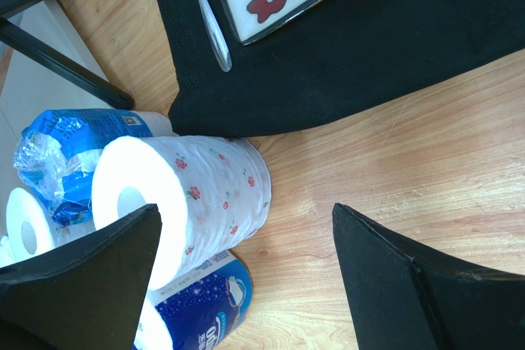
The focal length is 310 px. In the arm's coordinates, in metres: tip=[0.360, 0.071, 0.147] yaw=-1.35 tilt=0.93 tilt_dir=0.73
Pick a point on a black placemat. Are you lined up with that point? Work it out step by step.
Black placemat: at (365, 50)
Spot straight below the gripper: (335, 179)
Offset right in the image ≈ 0.025 m
Offset up in the image ≈ 0.095 m
Image right, in the arm's axes = (cos(yaw), sin(yaw)) = (cos(-1.35), sin(-1.35)) = (0.219, -0.976)
Image up, in the arm's axes = (-sin(yaw), cos(yaw)) = (0.976, 0.219)
Move = offset right × image right + offset up × image up = 0.025 × (0.219, -0.976) + 0.095 × (0.976, 0.219) = (0.098, -0.004) m
Target = tip + move = (0.360, 0.071) + (0.098, -0.004) = (0.458, 0.067) m
Distance to move = √(0.098² + (-0.004)²) = 0.098 m
Lined up (within 0.02 m)? 0.098 ≥ 0.02, so no
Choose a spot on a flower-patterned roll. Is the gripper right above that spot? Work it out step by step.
Flower-patterned roll: at (199, 175)
Spot straight below the gripper: (335, 179)
Offset right in the image ≈ -0.065 m
Offset up in the image ≈ 0.008 m
Image right, in the arm's axes = (cos(yaw), sin(yaw)) = (cos(-1.35), sin(-1.35)) = (0.219, -0.976)
Image up, in the arm's axes = (-sin(yaw), cos(yaw)) = (0.976, 0.219)
Move = offset right × image right + offset up × image up = -0.065 × (0.219, -0.976) + 0.008 × (0.976, 0.219) = (-0.006, 0.065) m
Target = tip + move = (0.360, 0.071) + (-0.006, 0.065) = (0.354, 0.136) m
Distance to move = √((-0.006)² + 0.065²) = 0.065 m
Lined up (within 0.02 m)? 0.065 ≥ 0.02, so no
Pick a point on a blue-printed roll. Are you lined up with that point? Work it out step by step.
Blue-printed roll: at (197, 312)
Spot straight below the gripper: (335, 179)
Offset right in the image ≈ -0.081 m
Offset up in the image ≈ -0.103 m
Image right, in the arm's axes = (cos(yaw), sin(yaw)) = (cos(-1.35), sin(-1.35)) = (0.219, -0.976)
Image up, in the arm's axes = (-sin(yaw), cos(yaw)) = (0.976, 0.219)
Move = offset right × image right + offset up × image up = -0.081 × (0.219, -0.976) + (-0.103) × (0.976, 0.219) = (-0.118, 0.056) m
Target = tip + move = (0.360, 0.071) + (-0.118, 0.056) = (0.242, 0.127) m
Distance to move = √((-0.118)² + 0.056²) = 0.131 m
Lined up (within 0.02 m)? 0.131 ≥ 0.02, so no
